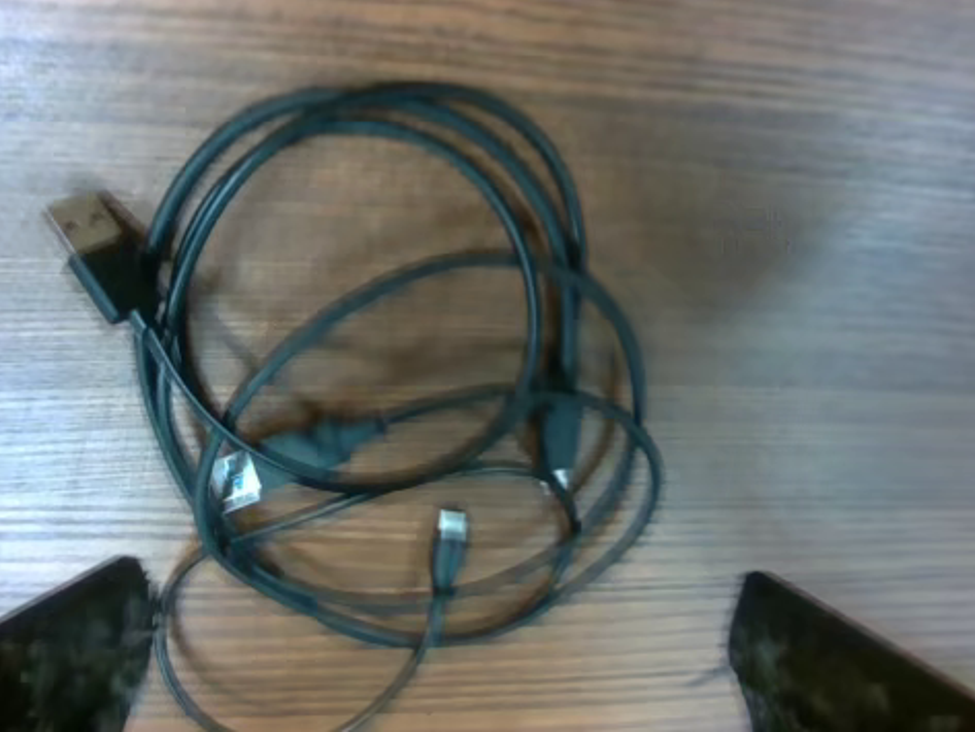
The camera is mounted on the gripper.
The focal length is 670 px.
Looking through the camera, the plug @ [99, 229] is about 6.1 inches away.
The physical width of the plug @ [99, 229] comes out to 0.6 inches.
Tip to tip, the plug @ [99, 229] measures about 1.2 inches.
